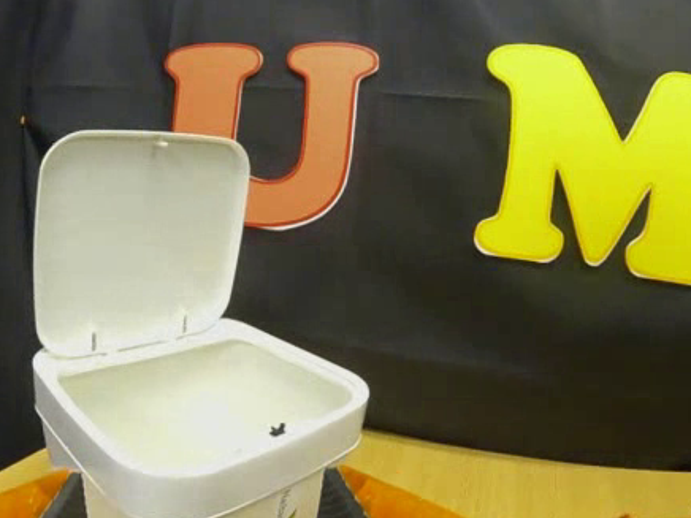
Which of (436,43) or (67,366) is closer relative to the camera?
(67,366)

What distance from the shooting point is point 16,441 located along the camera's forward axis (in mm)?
795

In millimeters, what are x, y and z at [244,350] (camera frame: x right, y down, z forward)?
(-89, 95, 445)

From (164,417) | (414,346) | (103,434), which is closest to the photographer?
(103,434)

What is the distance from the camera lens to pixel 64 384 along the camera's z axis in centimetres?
31.8

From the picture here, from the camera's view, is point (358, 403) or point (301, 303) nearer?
point (358, 403)

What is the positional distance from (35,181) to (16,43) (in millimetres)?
291

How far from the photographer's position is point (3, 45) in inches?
25.40

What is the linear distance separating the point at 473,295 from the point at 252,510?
1.462ft

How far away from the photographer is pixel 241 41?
0.667 meters

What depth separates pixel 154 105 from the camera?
27.94 inches

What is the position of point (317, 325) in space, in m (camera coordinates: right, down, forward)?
(-0.037, 0.106, 0.707)

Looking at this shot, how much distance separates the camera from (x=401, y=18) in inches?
24.00

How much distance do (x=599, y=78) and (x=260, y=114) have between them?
18.41 inches

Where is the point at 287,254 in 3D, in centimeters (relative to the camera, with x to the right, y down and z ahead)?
(-8.0, -0.8, 70.0)

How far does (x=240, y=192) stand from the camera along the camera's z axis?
0.436 metres

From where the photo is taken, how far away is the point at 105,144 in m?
0.317

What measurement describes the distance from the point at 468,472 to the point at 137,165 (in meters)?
0.642

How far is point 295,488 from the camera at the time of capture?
0.305 meters

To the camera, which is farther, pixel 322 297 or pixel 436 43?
pixel 322 297

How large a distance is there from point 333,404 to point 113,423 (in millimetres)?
186

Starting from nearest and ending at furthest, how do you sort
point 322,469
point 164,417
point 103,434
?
point 103,434 < point 322,469 < point 164,417

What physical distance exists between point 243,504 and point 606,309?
1.750 ft
